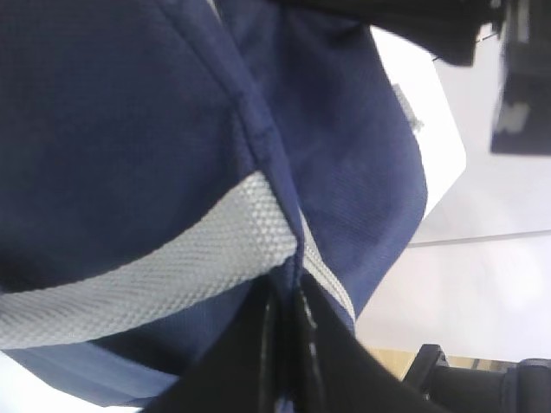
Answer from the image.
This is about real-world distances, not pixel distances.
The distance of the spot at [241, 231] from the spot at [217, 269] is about 12 millimeters.
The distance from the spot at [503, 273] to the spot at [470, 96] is 463 millimeters.
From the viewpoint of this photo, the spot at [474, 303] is 1129 millimeters away.
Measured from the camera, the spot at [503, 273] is 1017 millimeters away.
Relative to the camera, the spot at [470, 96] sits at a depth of 784 millimeters.
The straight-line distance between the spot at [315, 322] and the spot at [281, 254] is 19 millimeters.
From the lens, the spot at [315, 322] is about 90 millimeters away.
